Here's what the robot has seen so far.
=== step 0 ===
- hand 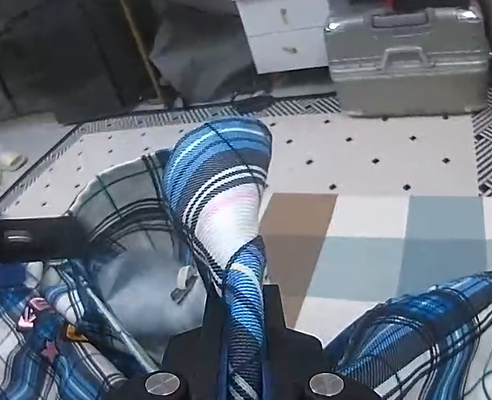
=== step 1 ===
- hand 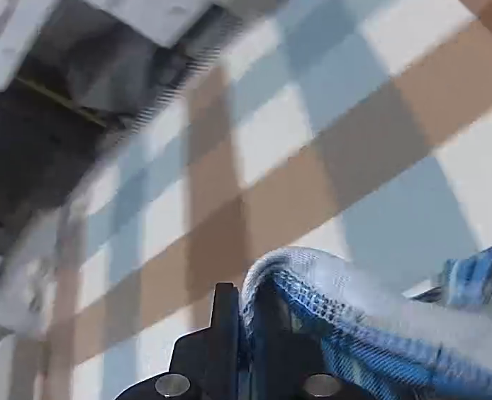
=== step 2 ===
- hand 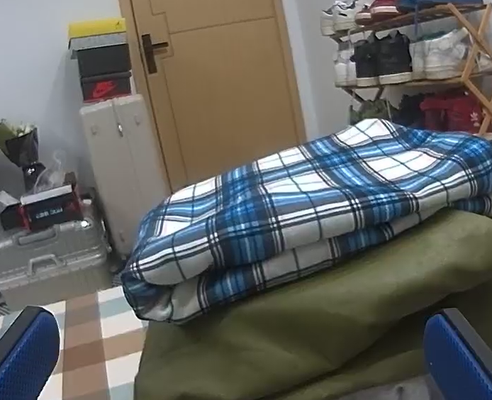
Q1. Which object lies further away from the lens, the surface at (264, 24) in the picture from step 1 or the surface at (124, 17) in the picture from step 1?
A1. Probably the surface at (124, 17) in the picture from step 1.

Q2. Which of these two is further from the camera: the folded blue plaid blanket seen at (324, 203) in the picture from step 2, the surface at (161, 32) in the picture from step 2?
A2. The surface at (161, 32) in the picture from step 2.

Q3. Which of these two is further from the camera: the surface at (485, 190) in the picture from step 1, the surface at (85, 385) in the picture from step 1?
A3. Looks like the surface at (85, 385) in the picture from step 1.

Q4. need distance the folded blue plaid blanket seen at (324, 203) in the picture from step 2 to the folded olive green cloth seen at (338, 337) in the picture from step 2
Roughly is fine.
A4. Roughly 7 centimetres.

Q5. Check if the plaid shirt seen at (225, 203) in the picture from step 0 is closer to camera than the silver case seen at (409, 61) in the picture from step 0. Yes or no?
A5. yes

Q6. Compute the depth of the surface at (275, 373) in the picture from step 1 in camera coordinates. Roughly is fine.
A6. Somewhere near 9 centimetres.

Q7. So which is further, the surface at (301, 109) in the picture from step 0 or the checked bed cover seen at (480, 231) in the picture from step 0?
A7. Looks like the surface at (301, 109) in the picture from step 0.

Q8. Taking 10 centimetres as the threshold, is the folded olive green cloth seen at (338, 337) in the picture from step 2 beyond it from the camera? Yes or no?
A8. yes

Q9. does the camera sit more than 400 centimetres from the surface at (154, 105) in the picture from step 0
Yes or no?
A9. no

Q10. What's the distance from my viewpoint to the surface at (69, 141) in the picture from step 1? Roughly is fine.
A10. About 183 centimetres.

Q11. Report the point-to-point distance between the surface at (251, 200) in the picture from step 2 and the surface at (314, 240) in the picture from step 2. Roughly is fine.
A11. 4 centimetres

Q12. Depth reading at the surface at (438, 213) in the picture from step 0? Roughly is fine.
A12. Approximately 33 centimetres.

